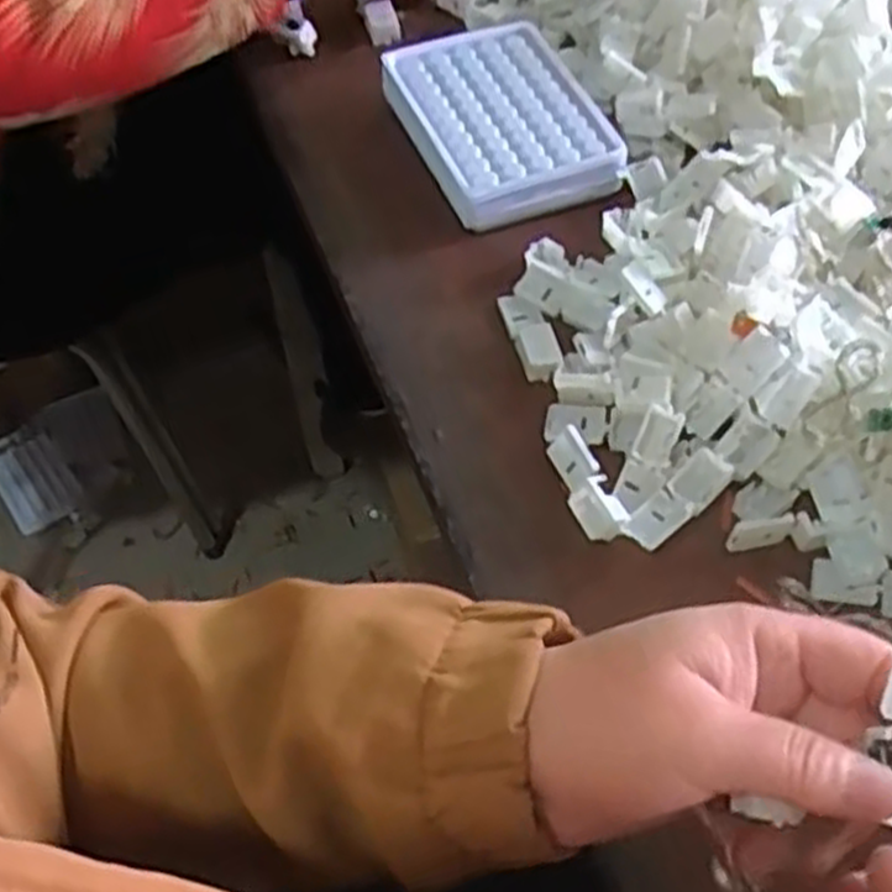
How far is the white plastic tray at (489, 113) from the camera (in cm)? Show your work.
Endpoints: (452, 35), (559, 211)
True size: about 11.6 cm
Size in pixels = sqrt((559 - 452)^2 + (211 - 35)^2) = 206 px
Focal length: about 980 px
Depth = focal length * true size / size in pixels = 980 * 11.6 / 206 = 55.2 cm
